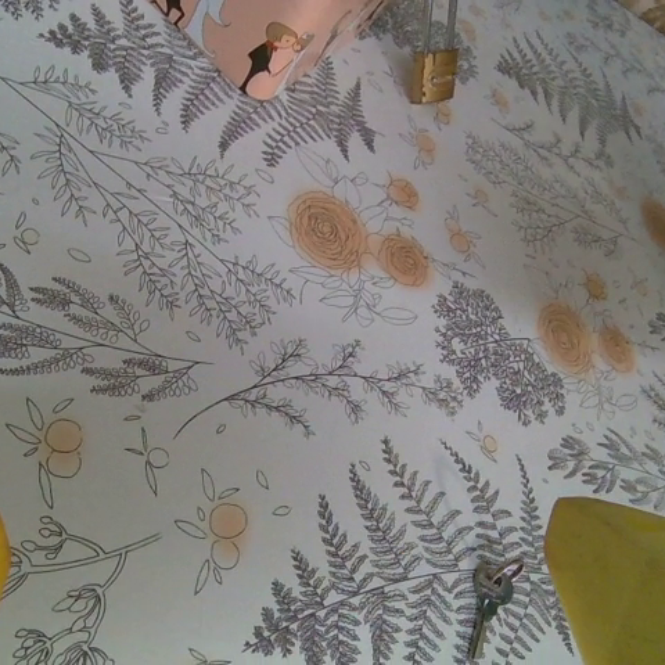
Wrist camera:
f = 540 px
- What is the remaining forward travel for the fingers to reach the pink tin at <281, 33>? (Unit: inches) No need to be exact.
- 7 in
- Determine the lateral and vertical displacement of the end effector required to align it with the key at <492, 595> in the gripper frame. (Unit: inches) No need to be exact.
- 3 in right / 4 in down
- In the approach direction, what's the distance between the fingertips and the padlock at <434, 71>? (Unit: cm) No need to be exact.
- 25 cm
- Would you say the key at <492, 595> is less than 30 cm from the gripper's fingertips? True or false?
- true
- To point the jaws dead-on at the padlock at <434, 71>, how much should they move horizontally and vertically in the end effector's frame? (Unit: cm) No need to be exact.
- 9 cm right / 7 cm up
